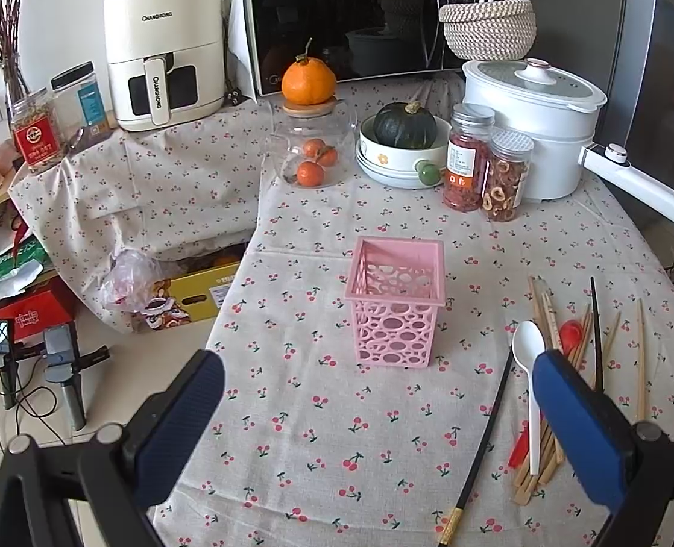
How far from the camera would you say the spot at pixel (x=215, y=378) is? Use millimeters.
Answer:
103
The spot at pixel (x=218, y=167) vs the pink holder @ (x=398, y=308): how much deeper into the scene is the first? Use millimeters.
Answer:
378
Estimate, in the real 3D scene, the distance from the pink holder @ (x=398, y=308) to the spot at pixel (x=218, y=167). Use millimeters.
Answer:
521
